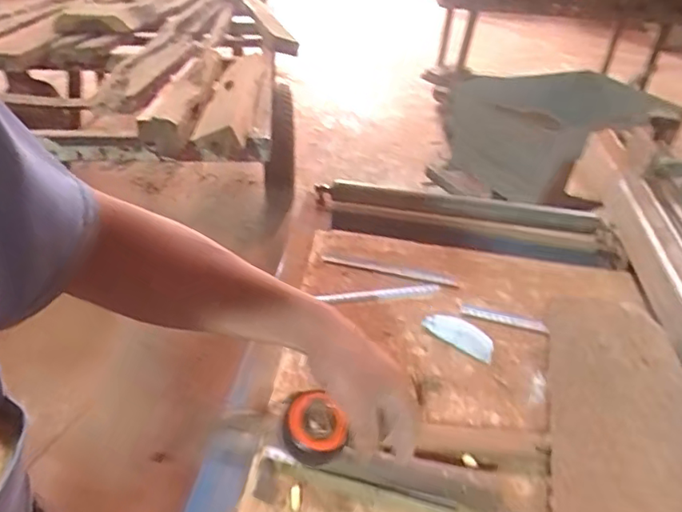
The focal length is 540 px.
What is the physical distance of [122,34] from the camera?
1.784 meters

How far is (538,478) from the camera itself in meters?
0.550

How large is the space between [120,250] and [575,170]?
0.901m

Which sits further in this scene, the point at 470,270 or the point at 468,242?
the point at 468,242

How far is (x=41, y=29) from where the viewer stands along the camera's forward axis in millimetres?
1559

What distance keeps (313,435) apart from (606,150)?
0.848m

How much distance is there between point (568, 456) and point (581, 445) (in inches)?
0.66

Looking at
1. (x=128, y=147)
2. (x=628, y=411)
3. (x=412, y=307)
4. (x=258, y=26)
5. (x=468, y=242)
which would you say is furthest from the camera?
(x=258, y=26)

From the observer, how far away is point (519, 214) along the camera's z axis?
3.003 ft

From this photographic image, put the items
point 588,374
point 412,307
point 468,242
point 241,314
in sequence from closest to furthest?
point 241,314, point 588,374, point 412,307, point 468,242

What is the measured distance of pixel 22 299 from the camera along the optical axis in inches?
13.52

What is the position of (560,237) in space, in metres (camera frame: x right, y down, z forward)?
(0.363, -0.031, 0.918)

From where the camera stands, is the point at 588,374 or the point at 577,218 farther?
the point at 577,218

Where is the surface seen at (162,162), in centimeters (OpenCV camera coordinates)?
(-39.7, -20.9, 119.7)

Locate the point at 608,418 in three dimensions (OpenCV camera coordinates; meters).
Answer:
(0.253, 0.154, 0.527)

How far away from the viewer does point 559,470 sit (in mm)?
499

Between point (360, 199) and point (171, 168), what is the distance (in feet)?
1.586

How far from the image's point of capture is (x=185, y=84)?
1286 mm

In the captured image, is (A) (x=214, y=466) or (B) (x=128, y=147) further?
(B) (x=128, y=147)

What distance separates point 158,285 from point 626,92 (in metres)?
1.693

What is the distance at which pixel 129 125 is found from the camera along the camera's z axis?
1.240 meters

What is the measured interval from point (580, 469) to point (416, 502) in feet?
0.491

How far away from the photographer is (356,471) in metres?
0.530
